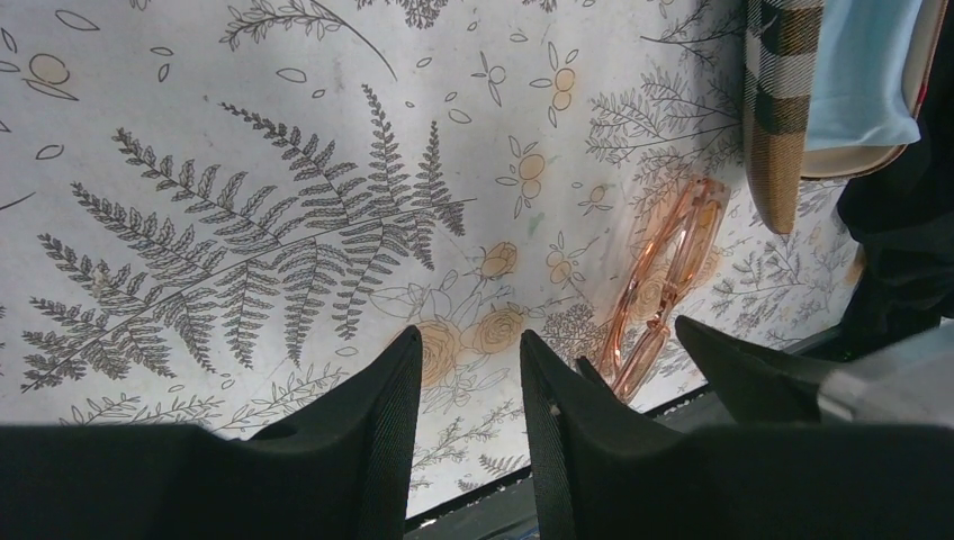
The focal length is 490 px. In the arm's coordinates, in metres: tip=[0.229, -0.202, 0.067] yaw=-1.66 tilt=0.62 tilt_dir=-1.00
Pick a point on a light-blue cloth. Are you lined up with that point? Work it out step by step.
Light-blue cloth: pixel (860, 115)
Going straight down, the gripper lands at: (399, 258)
Offset right in the image ~ 0.241 m
Offset up in the image ~ 0.042 m
Image right, in the arm's axes = (cos(yaw), sin(yaw)) = (cos(-1.66), sin(-1.66)) = (-0.089, -0.996)
Image up, in the arm's axes = (-sin(yaw), cos(yaw)) = (0.996, -0.089)
Move = offset right * image right + offset up * image up = 0.241 * (-0.089, -0.996) + 0.042 * (0.996, -0.089) = (0.020, -0.244) m
Target = tip + move = (0.229, -0.202) + (0.020, -0.244) = (0.249, -0.446) m
Distance to move = sqrt(0.020**2 + (-0.244)**2) = 0.245 m
Lined up (within 0.02 m)? 0.245 >= 0.02, so no
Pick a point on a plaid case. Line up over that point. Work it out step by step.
Plaid case: pixel (776, 158)
Going straight down, the gripper lands at: (399, 258)
Offset right in the image ~ 0.159 m
Offset up in the image ~ 0.031 m
Image right, in the arm's axes = (cos(yaw), sin(yaw)) = (cos(-1.66), sin(-1.66)) = (-0.089, -0.996)
Image up, in the arm's axes = (-sin(yaw), cos(yaw)) = (0.996, -0.089)
Move = offset right * image right + offset up * image up = 0.159 * (-0.089, -0.996) + 0.031 * (0.996, -0.089) = (0.017, -0.161) m
Target = tip + move = (0.229, -0.202) + (0.017, -0.161) = (0.246, -0.363) m
Distance to move = sqrt(0.017**2 + (-0.161)**2) = 0.162 m
Lined up before the move (within 0.02 m)? 0.162 >= 0.02, so no
